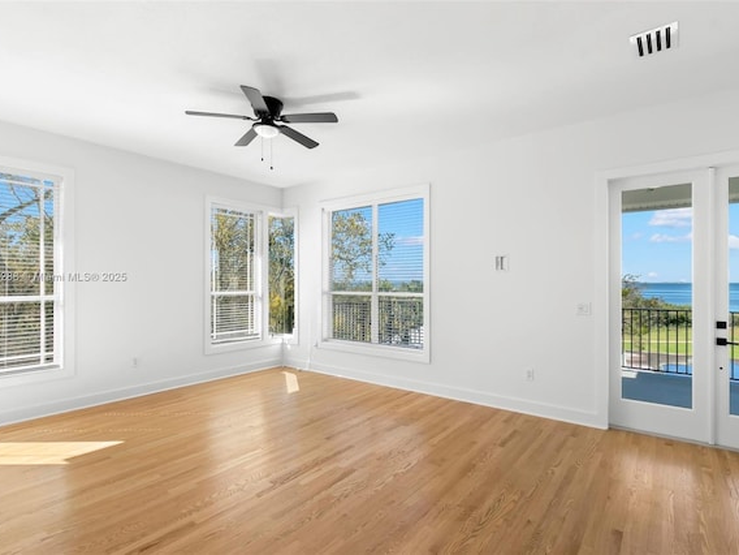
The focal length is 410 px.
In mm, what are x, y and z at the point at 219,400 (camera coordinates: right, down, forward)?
(-1699, 1393, 4654)

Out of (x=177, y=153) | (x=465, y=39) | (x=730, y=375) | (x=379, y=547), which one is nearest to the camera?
(x=379, y=547)

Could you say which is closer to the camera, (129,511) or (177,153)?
(129,511)

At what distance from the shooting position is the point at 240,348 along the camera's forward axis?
5977 millimetres

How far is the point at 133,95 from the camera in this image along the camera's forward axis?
334cm

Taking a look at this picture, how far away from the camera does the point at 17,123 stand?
13.0 feet

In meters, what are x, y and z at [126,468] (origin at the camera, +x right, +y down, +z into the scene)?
(-1.76, 1.38, 2.99)

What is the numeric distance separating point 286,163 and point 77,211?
7.68 feet

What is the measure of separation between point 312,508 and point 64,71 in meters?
3.44

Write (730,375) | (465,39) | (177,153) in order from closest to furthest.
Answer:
(465,39)
(730,375)
(177,153)

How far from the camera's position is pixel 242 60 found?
9.19 ft

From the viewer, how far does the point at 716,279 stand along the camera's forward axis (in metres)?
3.30

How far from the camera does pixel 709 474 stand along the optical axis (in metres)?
2.81

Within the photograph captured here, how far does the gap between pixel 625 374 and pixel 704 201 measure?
1.64 m

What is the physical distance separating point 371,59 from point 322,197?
3.40 m

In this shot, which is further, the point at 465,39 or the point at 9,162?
the point at 9,162

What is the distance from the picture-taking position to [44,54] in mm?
2749

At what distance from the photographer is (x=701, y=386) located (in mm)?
3353

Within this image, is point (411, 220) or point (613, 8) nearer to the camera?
point (613, 8)

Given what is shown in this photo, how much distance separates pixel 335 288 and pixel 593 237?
355cm

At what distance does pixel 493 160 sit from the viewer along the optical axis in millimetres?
4443

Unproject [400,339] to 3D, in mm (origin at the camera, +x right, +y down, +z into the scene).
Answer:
(407, 816, 5389)

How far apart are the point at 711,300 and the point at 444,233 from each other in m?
2.56
